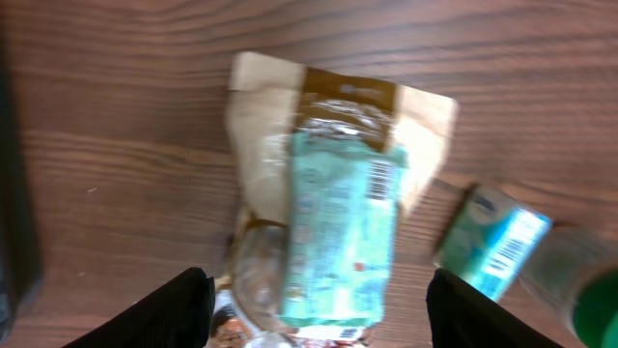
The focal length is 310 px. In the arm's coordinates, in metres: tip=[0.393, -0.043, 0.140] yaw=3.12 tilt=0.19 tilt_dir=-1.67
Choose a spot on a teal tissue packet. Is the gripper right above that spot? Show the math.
Teal tissue packet: at (346, 177)
Spot straight below the gripper: (306, 186)
Offset right in the image ≈ 0.025 m
Offset up in the image ≈ 0.005 m
Image right, in the arm's axes = (cos(yaw), sin(yaw)) = (cos(3.12), sin(3.12)) = (-1.000, 0.022)
Image up, in the arm's axes = (-sin(yaw), cos(yaw)) = (-0.022, -1.000)
Move = offset right × image right + offset up × image up = 0.025 × (-1.000, 0.022) + 0.005 × (-0.022, -1.000) = (-0.025, -0.004) m
New position = tip + move = (0.393, -0.043) + (-0.025, -0.004) = (0.368, -0.047) m
Distance to move = √((-0.025)² + (-0.004)²) = 0.025 m
Lined up (within 0.02 m)? 0.025 ≥ 0.02, so no
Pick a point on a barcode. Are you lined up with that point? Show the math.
Barcode: at (380, 168)
Spot straight below the gripper: (306, 186)
Offset right in the image ≈ 0.048 m
Offset up in the image ≈ 0.009 m
Image right, in the arm's axes = (cos(yaw), sin(yaw)) = (cos(3.12), sin(3.12)) = (-1.000, 0.022)
Image up, in the arm's axes = (-sin(yaw), cos(yaw)) = (-0.022, -1.000)
Move = offset right × image right + offset up × image up = 0.048 × (-1.000, 0.022) + 0.009 × (-0.022, -1.000) = (-0.048, -0.008) m
New position = tip + move = (0.393, -0.043) + (-0.048, -0.008) = (0.345, -0.051) m
Distance to move = √((-0.048)² + (-0.008)²) = 0.049 m
Lined up (within 0.02 m)? 0.049 ≥ 0.02, so no
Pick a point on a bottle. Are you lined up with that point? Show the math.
Bottle: at (570, 274)
Spot straight below the gripper: (306, 186)
Offset right in the image ≈ 0.177 m
Offset up in the image ≈ -0.059 m
Image right, in the arm's axes = (cos(yaw), sin(yaw)) = (cos(3.12), sin(3.12)) = (-1.000, 0.022)
Image up, in the arm's axes = (-sin(yaw), cos(yaw)) = (-0.022, -1.000)
Move = offset right × image right + offset up × image up = 0.177 × (-1.000, 0.022) + (-0.059) × (-0.022, -1.000) = (-0.176, 0.063) m
New position = tip + move = (0.393, -0.043) + (-0.176, 0.063) = (0.217, 0.020) m
Distance to move = √((-0.176)² + 0.063²) = 0.187 m
Lined up (within 0.02 m)? 0.187 ≥ 0.02, so no
